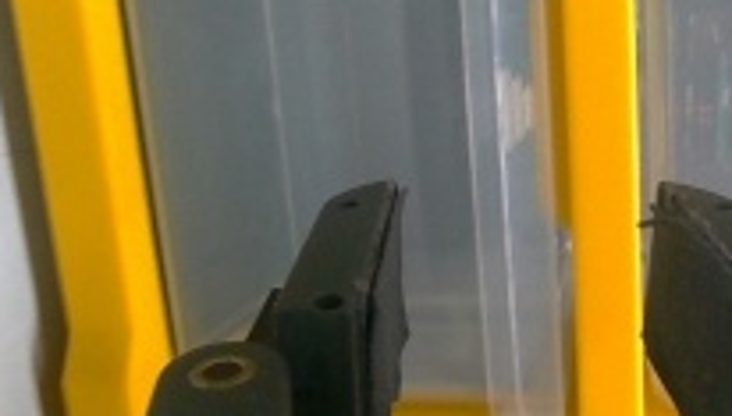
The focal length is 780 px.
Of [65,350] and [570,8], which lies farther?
[65,350]

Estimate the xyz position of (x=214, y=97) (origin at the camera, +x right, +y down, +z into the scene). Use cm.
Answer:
(-2.8, -2.1, 15.2)

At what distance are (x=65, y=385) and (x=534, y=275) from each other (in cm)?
9.5

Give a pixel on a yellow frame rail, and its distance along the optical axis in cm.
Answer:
[595,69], 12.3 cm

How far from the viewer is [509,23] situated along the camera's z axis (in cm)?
12.7

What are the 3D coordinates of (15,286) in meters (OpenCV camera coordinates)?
(-0.068, 0.016, 0.162)

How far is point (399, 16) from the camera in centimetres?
13.8

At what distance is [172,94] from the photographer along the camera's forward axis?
6.07 inches

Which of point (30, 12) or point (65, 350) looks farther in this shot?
point (65, 350)

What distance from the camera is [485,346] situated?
0.144 meters

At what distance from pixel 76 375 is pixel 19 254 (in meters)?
0.027

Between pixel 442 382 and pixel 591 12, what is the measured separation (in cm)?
7.4

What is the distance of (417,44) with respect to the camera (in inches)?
5.41

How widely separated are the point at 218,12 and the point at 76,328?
0.221 feet

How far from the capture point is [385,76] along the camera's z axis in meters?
0.141

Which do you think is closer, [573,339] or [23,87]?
[573,339]

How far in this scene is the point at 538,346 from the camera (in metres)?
0.136

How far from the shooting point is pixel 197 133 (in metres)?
0.154
